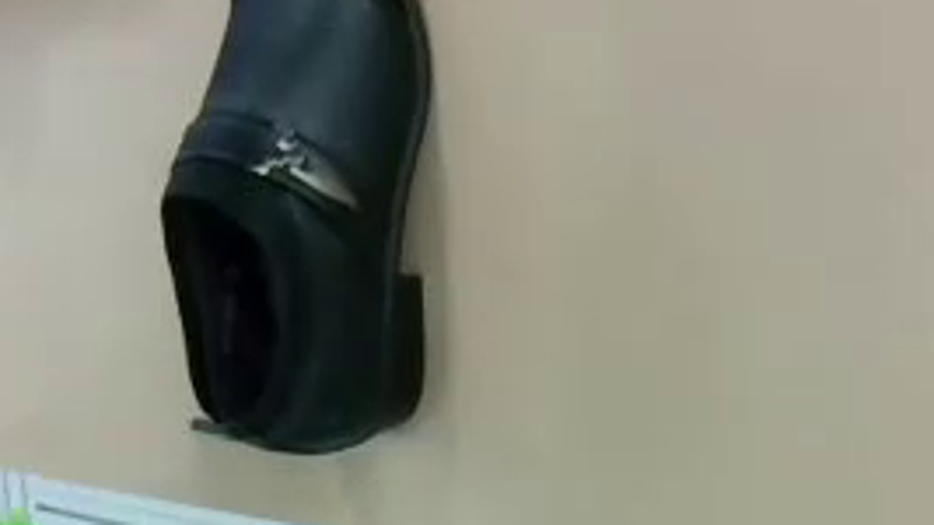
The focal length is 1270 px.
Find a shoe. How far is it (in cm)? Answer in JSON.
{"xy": [292, 176], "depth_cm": 49.6}
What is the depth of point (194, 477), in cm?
68.8
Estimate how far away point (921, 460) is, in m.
0.440
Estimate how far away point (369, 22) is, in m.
0.512
